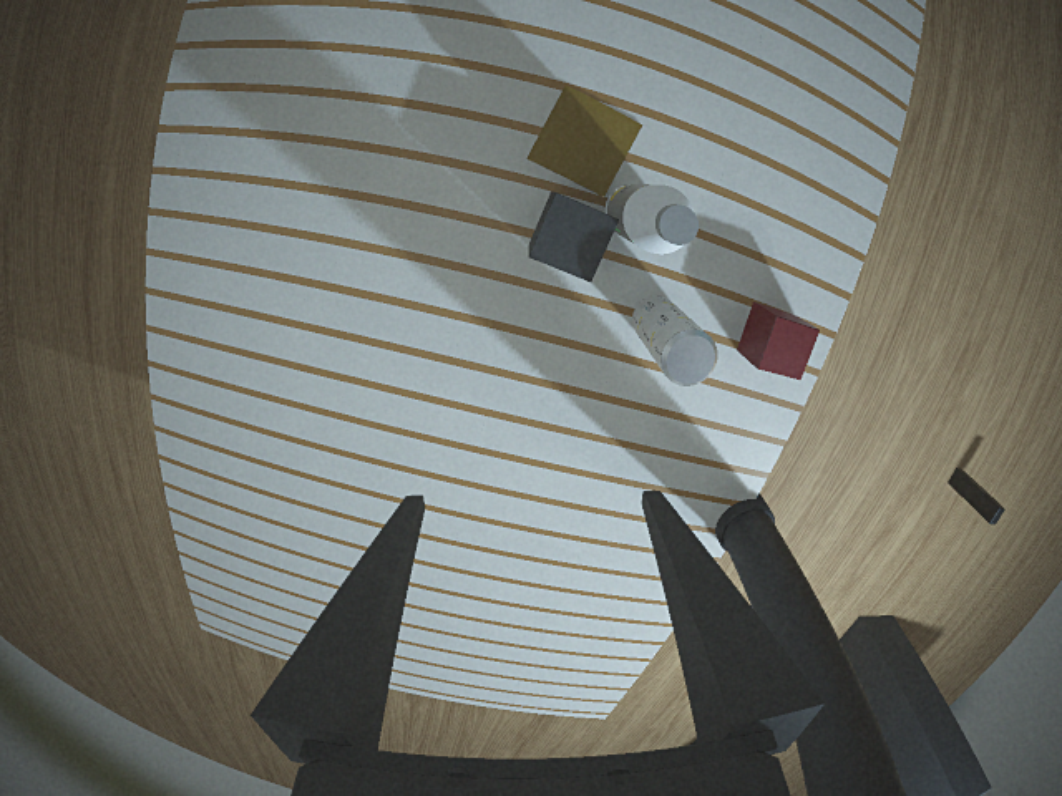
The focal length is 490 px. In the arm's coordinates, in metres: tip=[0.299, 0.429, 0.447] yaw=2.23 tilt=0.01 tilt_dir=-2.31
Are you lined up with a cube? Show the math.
Cube: at (777, 340)
Spot straight below the gripper: (529, 294)
Gap right in the image ≈ 0.263 m
Gap up in the image ≈ -0.033 m
Image right, in the arm's axes = (cos(yaw), sin(yaw)) = (cos(2.23), sin(2.23)) = (-0.612, 0.790)
Image up, in the arm's axes = (-sin(yaw), cos(yaw)) = (-0.790, -0.612)
Move = gap right * image right + gap up * image up = 0.263 * (-0.612, 0.790) + (-0.033) * (-0.790, -0.612) = (-0.135, 0.228) m
New position = tip + move = (0.299, 0.429) + (-0.135, 0.228) = (0.164, 0.657) m
Length of the move = sqrt((-0.135)^2 + 0.228^2) = 0.265 m
Lined up (within 0.02 m)? 0.265 >= 0.02, so no
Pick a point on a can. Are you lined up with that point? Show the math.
Can: at (674, 340)
Spot straight below the gripper: (529, 294)
Gap right in the image ≈ 0.122 m
Gap up in the image ≈ -0.010 m
Image right, in the arm's axes = (cos(yaw), sin(yaw)) = (cos(2.23), sin(2.23)) = (-0.612, 0.790)
Image up, in the arm's axes = (-sin(yaw), cos(yaw)) = (-0.790, -0.612)
Move = gap right * image right + gap up * image up = 0.122 * (-0.612, 0.790) + (-0.010) * (-0.790, -0.612) = (-0.067, 0.103) m
New position = tip + move = (0.299, 0.429) + (-0.067, 0.103) = (0.232, 0.532) m
Length of the move = sqrt((-0.067)^2 + 0.103^2) = 0.123 m
Lined up (within 0.02 m)? 0.123 >= 0.02, so no
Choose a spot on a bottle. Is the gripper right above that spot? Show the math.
Bottle: at (651, 218)
Spot straight below the gripper: (529, 294)
Gap right in the image ≈ 0.094 m
Gap up in the image ≈ 0.093 m
Image right, in the arm's axes = (cos(yaw), sin(yaw)) = (cos(2.23), sin(2.23)) = (-0.612, 0.790)
Image up, in the arm's axes = (-sin(yaw), cos(yaw)) = (-0.790, -0.612)
Move = gap right * image right + gap up * image up = 0.094 * (-0.612, 0.790) + 0.093 * (-0.790, -0.612) = (-0.131, 0.017) m
New position = tip + move = (0.299, 0.429) + (-0.131, 0.017) = (0.168, 0.446) m
Length of the move = sqrt((-0.131)^2 + 0.017^2) = 0.132 m
Lined up (within 0.02 m)? 0.132 >= 0.02, so no
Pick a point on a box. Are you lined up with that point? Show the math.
Box: at (571, 236)
Spot straight below the gripper: (529, 294)
Gap right in the image ≈ 0.038 m
Gap up in the image ≈ 0.072 m
Image right, in the arm's axes = (cos(yaw), sin(yaw)) = (cos(2.23), sin(2.23)) = (-0.612, 0.790)
Image up, in the arm's axes = (-sin(yaw), cos(yaw)) = (-0.790, -0.612)
Move = gap right * image right + gap up * image up = 0.038 * (-0.612, 0.790) + 0.072 * (-0.790, -0.612) = (-0.080, -0.014) m
New position = tip + move = (0.299, 0.429) + (-0.080, -0.014) = (0.219, 0.415) m
Length of the move = sqrt((-0.080)^2 + (-0.014)^2) = 0.081 m
Lined up (within 0.02 m)? 0.081 >= 0.02, so no
